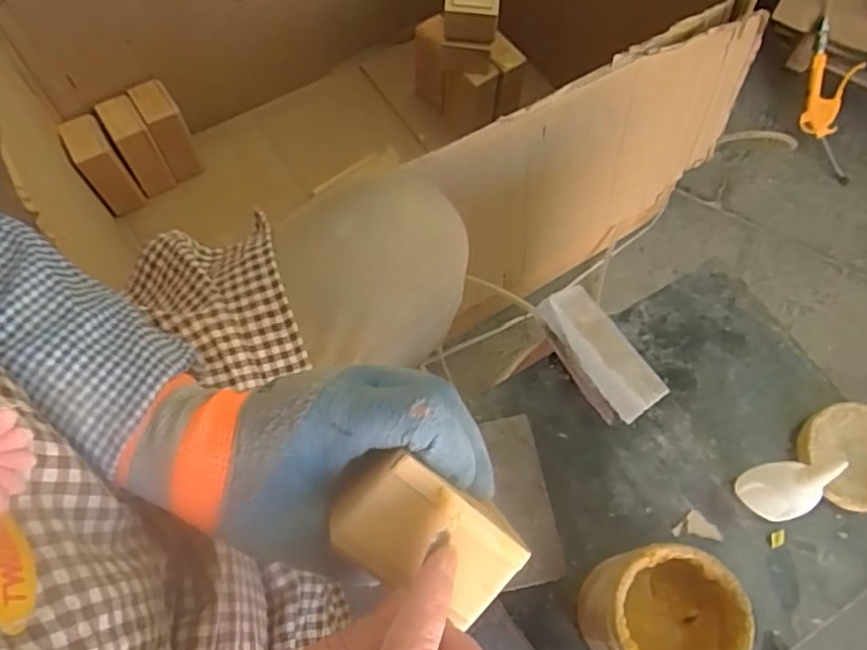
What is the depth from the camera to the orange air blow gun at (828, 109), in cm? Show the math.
Opposite edges: (823, 14), (845, 184)
True size across the view ~ 30.6 cm
Size in pixels = sqrt((845 - 823)**2 + (184 - 14)**2) = 171 px
Focal length ~ 620 px
Distance from the camera = focal length * true size / size in pixels = 620 * 30.6 / 171 = 110.9 cm
